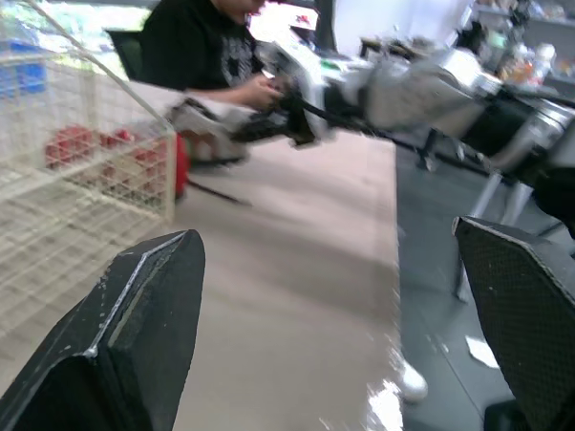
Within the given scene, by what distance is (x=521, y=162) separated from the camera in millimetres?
304

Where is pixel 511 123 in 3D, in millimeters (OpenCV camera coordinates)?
(179, -74, 299)

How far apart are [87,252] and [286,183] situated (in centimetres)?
23.2

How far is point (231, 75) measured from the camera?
1.08m

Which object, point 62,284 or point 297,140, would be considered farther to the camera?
point 297,140

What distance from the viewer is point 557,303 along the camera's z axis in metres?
0.06

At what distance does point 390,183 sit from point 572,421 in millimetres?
460

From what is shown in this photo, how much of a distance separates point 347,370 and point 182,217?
19.7cm

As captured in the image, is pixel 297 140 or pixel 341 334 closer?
pixel 341 334

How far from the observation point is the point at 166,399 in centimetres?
7.0

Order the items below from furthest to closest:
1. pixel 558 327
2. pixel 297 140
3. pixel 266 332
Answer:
pixel 297 140
pixel 266 332
pixel 558 327

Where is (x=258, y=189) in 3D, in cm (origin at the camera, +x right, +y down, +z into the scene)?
(-3.2, -2.9, 41.9)

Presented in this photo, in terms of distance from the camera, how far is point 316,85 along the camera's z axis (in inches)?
13.56

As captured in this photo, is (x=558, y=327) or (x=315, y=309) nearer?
(x=558, y=327)

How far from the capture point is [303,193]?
43.3cm

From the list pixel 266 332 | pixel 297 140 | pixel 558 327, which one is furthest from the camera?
pixel 297 140

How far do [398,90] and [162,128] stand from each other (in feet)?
0.64

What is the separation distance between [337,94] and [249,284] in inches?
7.59

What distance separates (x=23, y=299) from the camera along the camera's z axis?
0.23 metres

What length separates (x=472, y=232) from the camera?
3.58 inches

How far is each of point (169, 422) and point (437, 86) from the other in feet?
0.99

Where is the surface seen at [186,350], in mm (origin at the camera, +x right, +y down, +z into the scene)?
(-22, 29, 82)

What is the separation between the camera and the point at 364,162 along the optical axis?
1.833 feet
